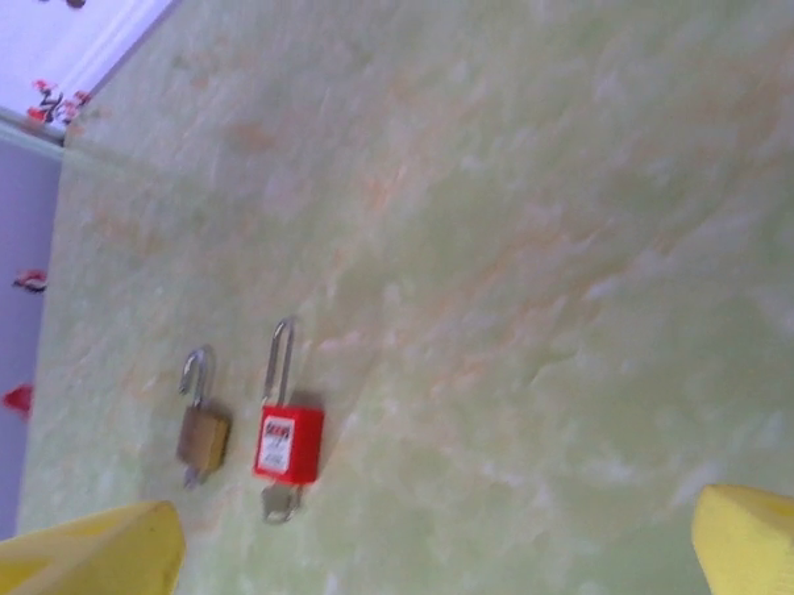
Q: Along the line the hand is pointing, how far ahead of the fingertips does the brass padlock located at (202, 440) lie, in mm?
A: around 230 millimetres
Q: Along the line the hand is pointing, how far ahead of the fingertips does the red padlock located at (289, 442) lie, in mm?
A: around 179 millimetres
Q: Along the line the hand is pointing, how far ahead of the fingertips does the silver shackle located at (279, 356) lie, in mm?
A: around 246 millimetres
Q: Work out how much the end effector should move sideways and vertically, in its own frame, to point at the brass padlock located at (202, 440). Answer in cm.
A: left by 16.4 centimetres and down by 16.5 centimetres
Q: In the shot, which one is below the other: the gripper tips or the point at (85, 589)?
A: the point at (85, 589)
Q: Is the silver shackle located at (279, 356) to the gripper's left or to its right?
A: left
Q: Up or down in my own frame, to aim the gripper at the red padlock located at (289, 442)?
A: down
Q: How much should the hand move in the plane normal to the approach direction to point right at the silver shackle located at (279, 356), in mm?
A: left by 104 millimetres and down by 103 millimetres
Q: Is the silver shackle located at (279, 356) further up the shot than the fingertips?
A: yes
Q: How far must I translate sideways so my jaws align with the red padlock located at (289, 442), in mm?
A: left by 84 millimetres
